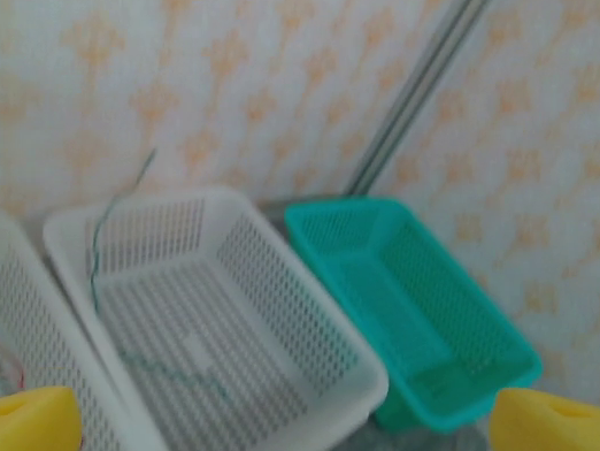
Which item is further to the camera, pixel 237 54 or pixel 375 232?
pixel 375 232

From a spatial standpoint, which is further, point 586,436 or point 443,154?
point 443,154

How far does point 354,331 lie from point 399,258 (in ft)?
0.94

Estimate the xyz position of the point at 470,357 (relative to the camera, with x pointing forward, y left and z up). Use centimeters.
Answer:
(68.4, -25.7, -19.8)

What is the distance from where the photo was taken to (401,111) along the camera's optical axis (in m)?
0.74

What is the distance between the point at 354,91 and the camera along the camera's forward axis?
2.204 feet

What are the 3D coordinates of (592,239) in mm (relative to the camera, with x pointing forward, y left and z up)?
(586, -370, -19)

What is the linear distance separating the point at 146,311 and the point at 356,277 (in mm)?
358

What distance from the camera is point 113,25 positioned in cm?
41.2

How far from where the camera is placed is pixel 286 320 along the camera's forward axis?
1.886 ft

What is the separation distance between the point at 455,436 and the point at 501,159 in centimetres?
39.0

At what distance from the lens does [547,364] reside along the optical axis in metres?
0.64

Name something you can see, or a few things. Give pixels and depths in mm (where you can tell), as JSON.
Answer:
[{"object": "green cable", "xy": [94, 275]}, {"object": "teal basket", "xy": [410, 304], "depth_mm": 758}]

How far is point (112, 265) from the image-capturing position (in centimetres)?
55.2

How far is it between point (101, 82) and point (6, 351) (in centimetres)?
29.0

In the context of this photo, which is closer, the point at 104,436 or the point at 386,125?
the point at 104,436

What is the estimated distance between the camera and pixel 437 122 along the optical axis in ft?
2.38

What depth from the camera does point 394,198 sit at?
80.8cm
